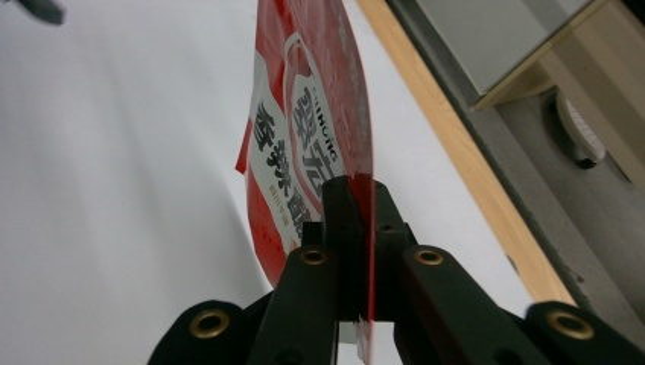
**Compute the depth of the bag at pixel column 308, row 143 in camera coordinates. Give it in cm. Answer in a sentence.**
The distance between the lens and the bag at pixel column 308, row 143 is 13.7 cm.

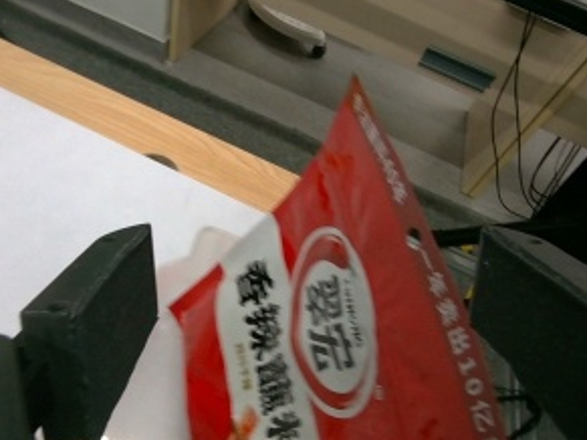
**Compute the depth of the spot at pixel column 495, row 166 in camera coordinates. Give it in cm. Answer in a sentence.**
The distance between the lens and the spot at pixel column 495, row 166 is 143.0 cm.

